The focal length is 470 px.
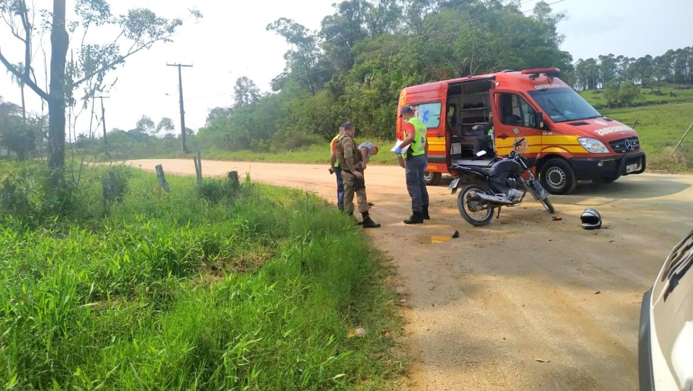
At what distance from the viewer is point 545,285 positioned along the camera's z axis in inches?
180

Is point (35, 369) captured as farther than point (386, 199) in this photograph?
No

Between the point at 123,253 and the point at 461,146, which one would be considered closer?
the point at 123,253

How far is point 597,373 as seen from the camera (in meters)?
3.01

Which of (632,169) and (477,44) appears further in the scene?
(477,44)

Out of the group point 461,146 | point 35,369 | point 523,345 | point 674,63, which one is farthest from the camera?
point 674,63

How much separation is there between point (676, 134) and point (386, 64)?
19.8 m

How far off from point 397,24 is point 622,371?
144 feet

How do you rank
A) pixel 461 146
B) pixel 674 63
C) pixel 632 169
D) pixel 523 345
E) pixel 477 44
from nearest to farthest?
pixel 523 345, pixel 632 169, pixel 461 146, pixel 477 44, pixel 674 63

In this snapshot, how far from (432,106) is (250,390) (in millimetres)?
9457

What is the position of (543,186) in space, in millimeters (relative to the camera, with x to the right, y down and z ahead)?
(3936, -185, 9367)

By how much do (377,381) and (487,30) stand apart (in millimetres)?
30306

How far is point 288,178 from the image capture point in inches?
636

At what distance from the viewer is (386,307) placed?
4215 mm

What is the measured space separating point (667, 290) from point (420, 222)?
5522 mm

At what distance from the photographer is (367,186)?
39.7 ft

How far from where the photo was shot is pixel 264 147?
125ft

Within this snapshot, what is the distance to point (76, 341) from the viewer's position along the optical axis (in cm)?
302

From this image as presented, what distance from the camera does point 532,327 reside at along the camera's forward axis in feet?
12.2

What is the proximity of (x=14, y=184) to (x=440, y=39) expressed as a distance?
1100 inches

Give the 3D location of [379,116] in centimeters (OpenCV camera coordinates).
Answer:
(201, -484, 2881)

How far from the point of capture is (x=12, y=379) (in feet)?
8.25

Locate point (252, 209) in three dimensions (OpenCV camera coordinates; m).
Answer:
(-1.41, 0.22, 7.02)
